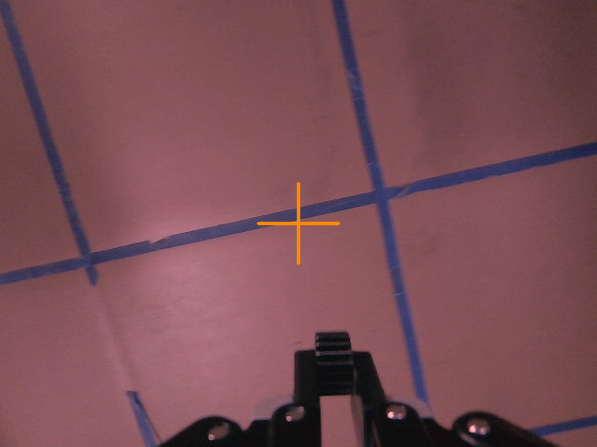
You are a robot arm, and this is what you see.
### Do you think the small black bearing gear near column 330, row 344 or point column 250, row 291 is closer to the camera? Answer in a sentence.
Of the small black bearing gear near column 330, row 344 and point column 250, row 291, the camera is closer to the small black bearing gear near column 330, row 344.

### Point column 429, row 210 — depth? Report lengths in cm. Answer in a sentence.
The camera's distance to point column 429, row 210 comes out to 35 centimetres.

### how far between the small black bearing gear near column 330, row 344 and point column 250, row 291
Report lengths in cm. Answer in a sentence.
Measured point to point, the small black bearing gear near column 330, row 344 and point column 250, row 291 are 22 centimetres apart.

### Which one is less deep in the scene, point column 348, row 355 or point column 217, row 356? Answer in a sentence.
In this photo, of point column 348, row 355 and point column 217, row 356, the one closer to the camera is point column 348, row 355.

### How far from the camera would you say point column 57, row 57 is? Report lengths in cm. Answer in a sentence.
From where the picture was taken, point column 57, row 57 is about 33 centimetres away.

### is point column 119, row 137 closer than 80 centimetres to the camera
Yes.

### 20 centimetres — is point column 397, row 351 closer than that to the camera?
No.

